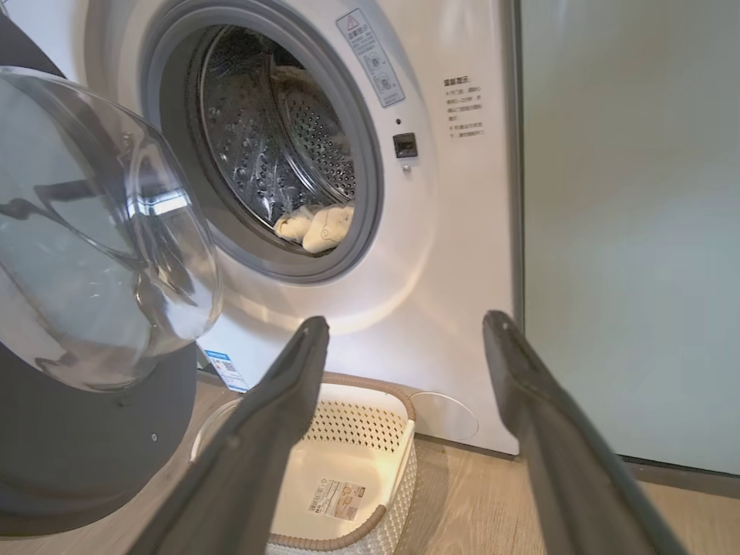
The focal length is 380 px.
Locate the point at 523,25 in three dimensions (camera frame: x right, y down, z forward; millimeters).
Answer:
(108, -178, 251)

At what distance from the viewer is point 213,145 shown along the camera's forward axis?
1.900 ft

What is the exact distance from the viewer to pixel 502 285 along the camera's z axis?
380 millimetres

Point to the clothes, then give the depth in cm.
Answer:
[316, 225], 56.4 cm

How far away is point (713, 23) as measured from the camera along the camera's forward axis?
20.4cm

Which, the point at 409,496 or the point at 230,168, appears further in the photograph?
the point at 230,168

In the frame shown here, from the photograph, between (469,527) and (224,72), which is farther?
(224,72)

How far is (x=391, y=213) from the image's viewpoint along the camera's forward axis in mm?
411

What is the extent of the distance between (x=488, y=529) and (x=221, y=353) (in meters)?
0.548

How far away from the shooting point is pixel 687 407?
368 millimetres

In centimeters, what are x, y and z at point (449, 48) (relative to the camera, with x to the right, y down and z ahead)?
(6.0, -17.5, 27.9)

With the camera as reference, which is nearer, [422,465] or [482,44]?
[482,44]

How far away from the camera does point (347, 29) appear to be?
1.051ft

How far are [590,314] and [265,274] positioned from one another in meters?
0.433

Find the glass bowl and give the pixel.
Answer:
(62,223)

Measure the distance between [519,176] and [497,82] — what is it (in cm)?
7.8

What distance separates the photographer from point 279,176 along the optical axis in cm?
68.2

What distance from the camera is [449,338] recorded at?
17.95 inches

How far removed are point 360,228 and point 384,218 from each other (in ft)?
0.112
